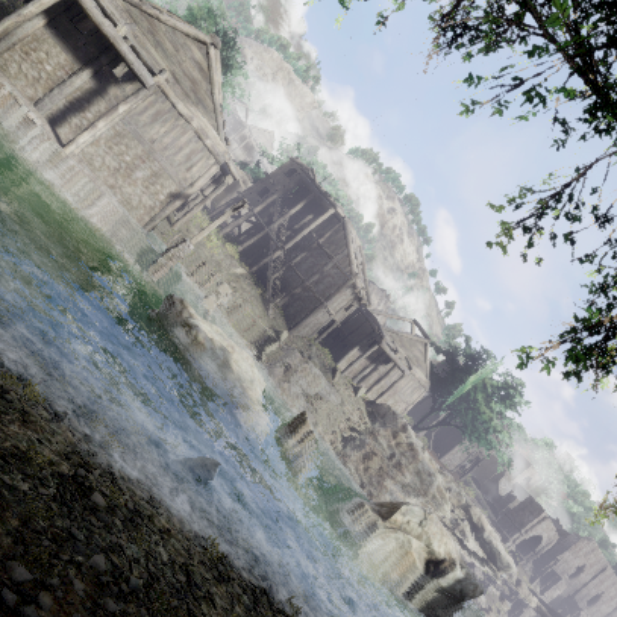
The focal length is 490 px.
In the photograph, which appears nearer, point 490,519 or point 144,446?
point 144,446

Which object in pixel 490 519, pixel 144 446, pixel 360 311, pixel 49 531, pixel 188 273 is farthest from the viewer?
pixel 490 519

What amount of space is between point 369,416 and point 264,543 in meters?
30.9

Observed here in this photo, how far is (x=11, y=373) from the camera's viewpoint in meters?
8.03

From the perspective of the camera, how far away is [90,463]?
302 inches

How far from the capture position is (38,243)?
603 inches

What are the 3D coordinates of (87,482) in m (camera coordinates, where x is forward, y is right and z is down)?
(7.02, -3.17, 2.49)

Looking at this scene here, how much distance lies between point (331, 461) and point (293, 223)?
832 inches

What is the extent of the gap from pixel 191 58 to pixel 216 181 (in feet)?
34.0

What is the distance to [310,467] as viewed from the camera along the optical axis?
2085 centimetres

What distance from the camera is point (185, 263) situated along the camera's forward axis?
29.6m

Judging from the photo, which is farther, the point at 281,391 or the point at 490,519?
the point at 490,519

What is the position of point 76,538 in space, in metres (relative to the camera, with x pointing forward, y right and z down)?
(5.64, -2.67, 2.65)

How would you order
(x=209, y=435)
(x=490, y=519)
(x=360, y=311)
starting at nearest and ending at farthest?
(x=209, y=435), (x=360, y=311), (x=490, y=519)

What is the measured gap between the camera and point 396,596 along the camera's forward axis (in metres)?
21.0

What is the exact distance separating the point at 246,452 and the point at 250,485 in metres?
2.33

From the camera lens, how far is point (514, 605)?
162ft

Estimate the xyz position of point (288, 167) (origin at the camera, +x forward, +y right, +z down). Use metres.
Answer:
(41.20, -1.67, -12.04)

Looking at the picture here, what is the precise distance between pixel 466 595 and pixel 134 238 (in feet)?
73.8

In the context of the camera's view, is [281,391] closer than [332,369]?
Yes

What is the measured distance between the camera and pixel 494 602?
3839cm

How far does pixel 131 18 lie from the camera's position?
2205cm

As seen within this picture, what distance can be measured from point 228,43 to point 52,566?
1749 inches
